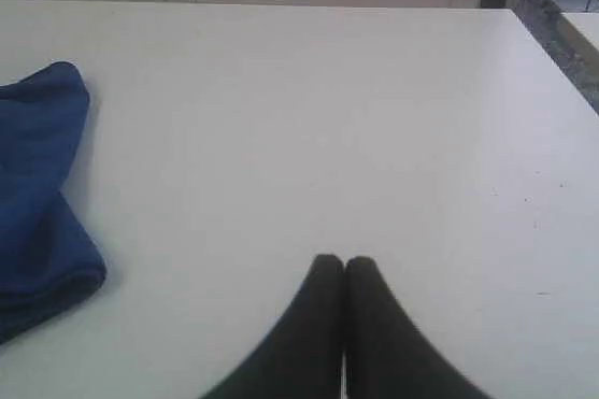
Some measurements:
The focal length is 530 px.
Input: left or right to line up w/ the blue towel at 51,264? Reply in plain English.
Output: To bring the tool in line with the blue towel at 51,264, nudge it left.
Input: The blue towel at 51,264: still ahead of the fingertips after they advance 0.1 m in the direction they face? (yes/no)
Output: Yes.
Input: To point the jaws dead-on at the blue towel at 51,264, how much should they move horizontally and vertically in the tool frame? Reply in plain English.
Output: Aligning the claw with the blue towel at 51,264 in the gripper's own frame takes 0.169 m to the left and 0.097 m down.
